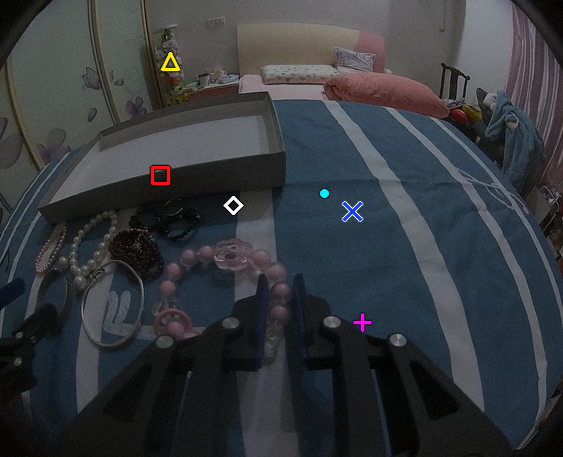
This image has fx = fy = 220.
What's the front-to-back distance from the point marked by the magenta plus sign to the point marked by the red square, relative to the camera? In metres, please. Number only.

0.041

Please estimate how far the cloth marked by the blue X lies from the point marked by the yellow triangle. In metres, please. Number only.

2.152

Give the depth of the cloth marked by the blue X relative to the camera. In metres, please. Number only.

0.167

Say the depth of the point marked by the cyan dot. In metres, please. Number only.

0.180

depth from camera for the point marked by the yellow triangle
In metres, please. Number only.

1.308

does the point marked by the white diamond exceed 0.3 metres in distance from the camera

No

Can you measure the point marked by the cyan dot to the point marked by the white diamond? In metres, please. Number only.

0.076

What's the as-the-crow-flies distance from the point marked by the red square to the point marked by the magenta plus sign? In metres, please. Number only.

0.180

